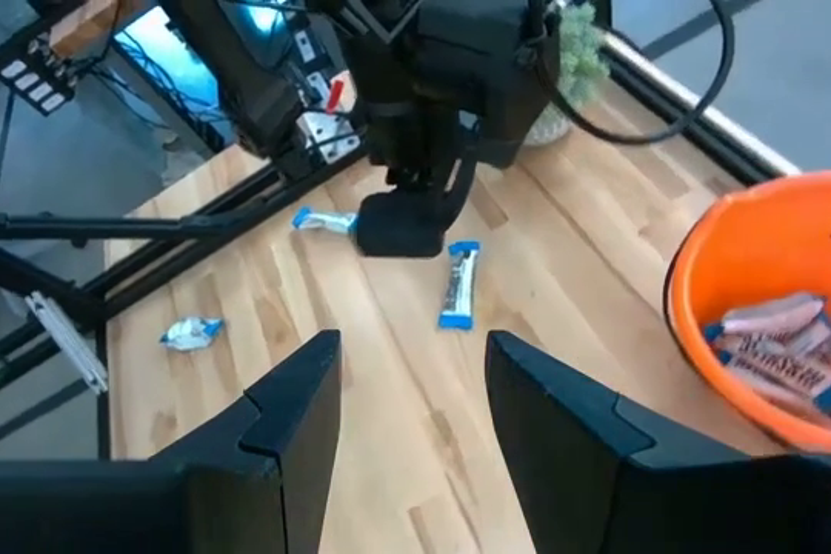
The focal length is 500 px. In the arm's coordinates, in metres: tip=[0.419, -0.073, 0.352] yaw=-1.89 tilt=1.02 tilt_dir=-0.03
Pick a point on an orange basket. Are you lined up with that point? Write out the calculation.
Orange basket: pixel (779, 240)
Spot straight below the gripper: (587, 540)
Gap right in the image ≈ 0.170 m
Gap up in the image ≈ 0.166 m
Image right, in the arm's axes = (cos(yaw), sin(yaw)) = (cos(-1.89), sin(-1.89)) = (-0.314, -0.949)
Image up, in the arm's axes = (-sin(yaw), cos(yaw)) = (0.949, -0.314)
Move = gap right × image right + gap up × image up = 0.170 × (-0.314, -0.949) + 0.166 × (0.949, -0.314) = (0.104, -0.213) m
New position = tip + move = (0.419, -0.073) + (0.104, -0.213) = (0.523, -0.286) m
Distance to move = √(0.104² + (-0.213)²) = 0.237 m
Lined up (within 0.02 m)? 0.237 ≥ 0.02, so no
